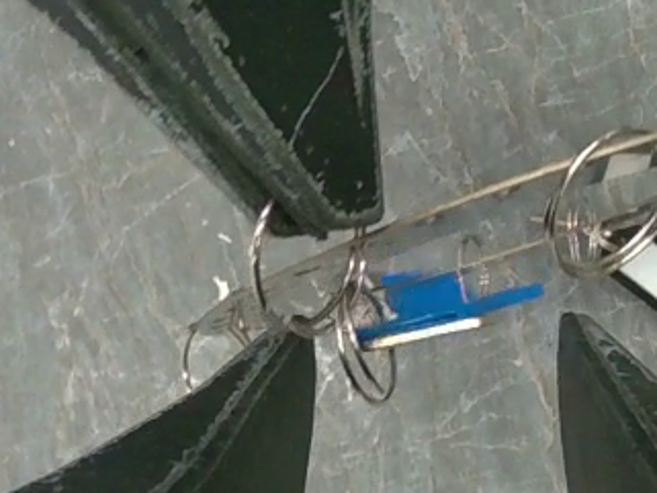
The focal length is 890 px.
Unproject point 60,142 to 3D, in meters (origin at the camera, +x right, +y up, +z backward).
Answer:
(-0.132, 0.052, -0.460)

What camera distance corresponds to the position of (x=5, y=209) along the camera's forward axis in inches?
18.97

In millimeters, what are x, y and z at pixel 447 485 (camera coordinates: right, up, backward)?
(47, -94, -346)

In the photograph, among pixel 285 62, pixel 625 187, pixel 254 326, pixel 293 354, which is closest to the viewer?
pixel 285 62

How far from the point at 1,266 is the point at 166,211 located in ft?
0.382

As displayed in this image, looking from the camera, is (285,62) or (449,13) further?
(449,13)

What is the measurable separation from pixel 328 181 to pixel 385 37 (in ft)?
0.845

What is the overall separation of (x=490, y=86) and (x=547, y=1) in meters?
0.038

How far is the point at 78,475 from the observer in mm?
90

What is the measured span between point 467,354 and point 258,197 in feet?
0.784

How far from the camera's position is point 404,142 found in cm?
35.4

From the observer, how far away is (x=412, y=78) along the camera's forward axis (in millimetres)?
351

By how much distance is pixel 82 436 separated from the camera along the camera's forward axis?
0.454 m

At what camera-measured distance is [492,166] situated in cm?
33.3

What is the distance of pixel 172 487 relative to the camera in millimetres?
84

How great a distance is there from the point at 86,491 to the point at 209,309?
1.065 feet

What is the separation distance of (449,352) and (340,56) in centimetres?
24.2

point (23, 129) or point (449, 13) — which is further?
point (23, 129)

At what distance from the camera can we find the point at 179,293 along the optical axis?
0.419 m

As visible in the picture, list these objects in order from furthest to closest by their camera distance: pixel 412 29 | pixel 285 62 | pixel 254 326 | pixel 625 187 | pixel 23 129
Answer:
pixel 23 129 → pixel 254 326 → pixel 412 29 → pixel 625 187 → pixel 285 62

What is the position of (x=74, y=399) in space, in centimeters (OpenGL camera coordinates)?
(-12.3, -7.5, -45.6)

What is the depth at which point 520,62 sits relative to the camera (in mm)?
326

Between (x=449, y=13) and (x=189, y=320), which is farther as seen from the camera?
(x=189, y=320)
